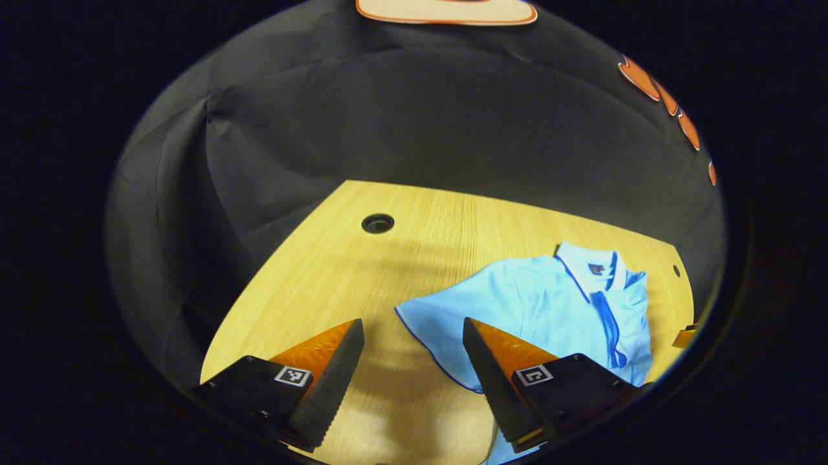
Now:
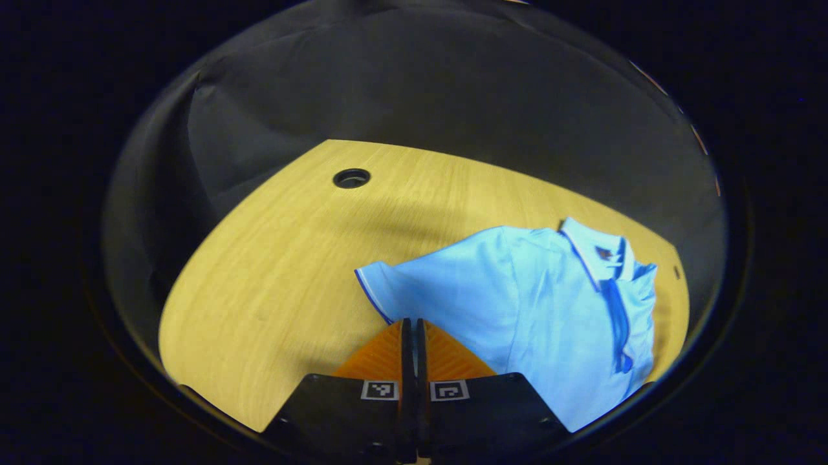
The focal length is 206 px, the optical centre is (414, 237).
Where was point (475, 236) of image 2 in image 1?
[486, 269]
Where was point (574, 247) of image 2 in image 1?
[567, 268]
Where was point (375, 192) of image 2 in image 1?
[400, 236]
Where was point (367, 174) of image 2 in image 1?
[391, 219]
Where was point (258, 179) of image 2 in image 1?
[285, 219]
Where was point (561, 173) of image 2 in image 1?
[557, 199]
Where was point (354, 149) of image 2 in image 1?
[374, 192]
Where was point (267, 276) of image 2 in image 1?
[321, 313]
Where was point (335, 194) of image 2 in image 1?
[366, 239]
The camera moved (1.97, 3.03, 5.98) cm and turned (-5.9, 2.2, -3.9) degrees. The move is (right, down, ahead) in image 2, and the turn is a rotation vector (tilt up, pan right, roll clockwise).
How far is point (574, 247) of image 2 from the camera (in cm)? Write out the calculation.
Match in image 1: (567, 268)
Lens distortion: too large to triangulate
Depth by eye ≈ 21.1 cm
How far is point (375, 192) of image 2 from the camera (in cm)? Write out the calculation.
Match in image 1: (400, 236)
Lens distortion: too large to triangulate
Depth by eye ≈ 26.8 cm
